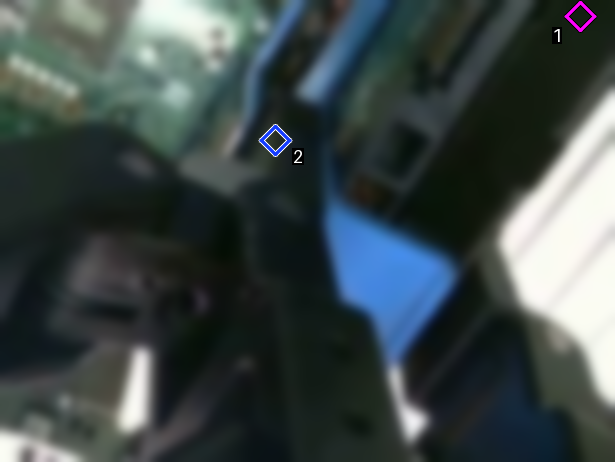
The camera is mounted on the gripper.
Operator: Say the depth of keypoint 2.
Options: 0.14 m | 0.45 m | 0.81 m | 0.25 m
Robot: 0.14 m
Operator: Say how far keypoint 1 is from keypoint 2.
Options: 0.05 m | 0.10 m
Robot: 0.05 m
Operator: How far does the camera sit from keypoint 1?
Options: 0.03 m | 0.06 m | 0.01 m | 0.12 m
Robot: 0.12 m
